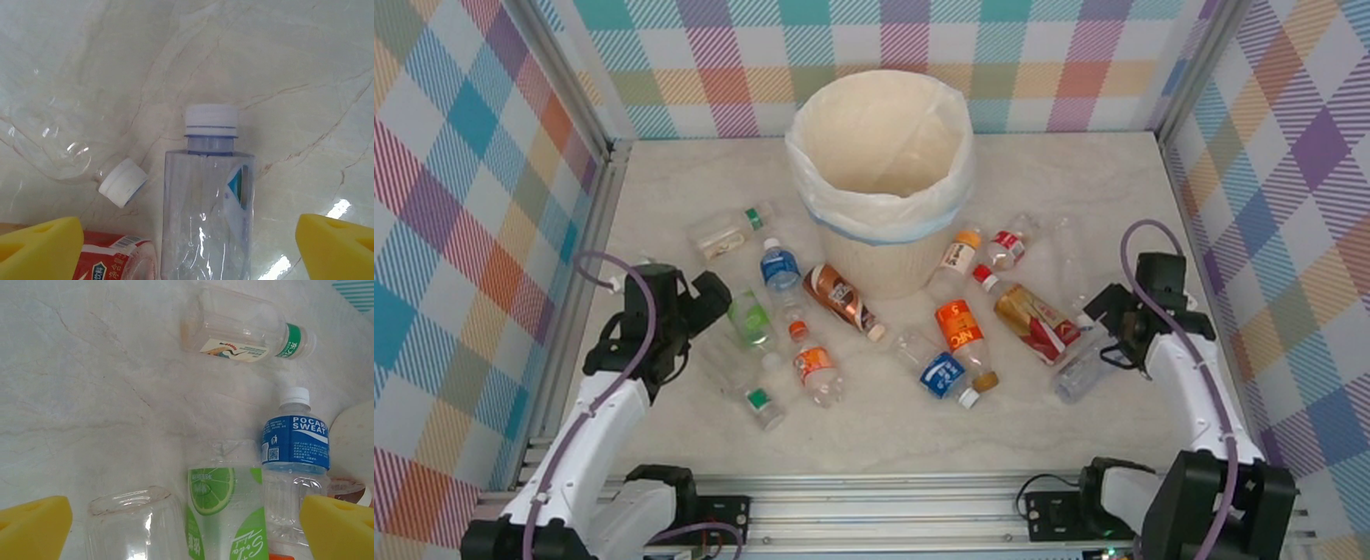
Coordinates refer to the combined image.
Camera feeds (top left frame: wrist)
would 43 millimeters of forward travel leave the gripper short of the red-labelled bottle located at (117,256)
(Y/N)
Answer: N
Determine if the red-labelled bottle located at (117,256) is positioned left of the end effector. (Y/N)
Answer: Y
